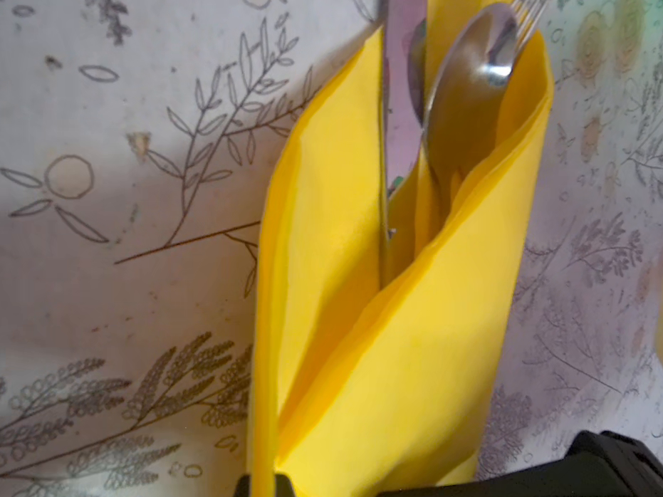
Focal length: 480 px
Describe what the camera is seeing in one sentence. A folded yellow napkin holding metal cutlery lies on a pale surface printed with plant line drawings, with dark gripper parts at the bottom edge.
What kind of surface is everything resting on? It's a pale surface printed with dark line drawings of leaves and sprigs.
Estimate the true distance between the spot at pixel column 560, row 496 and the spoon bowl at pixel column 478, row 67. Tell me briefly. Close to 5.0 inches.
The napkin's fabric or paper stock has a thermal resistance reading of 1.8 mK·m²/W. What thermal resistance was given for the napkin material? 1.8 mK·m²/W
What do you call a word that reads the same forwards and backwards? A palindrome
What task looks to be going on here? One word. Tablesetting
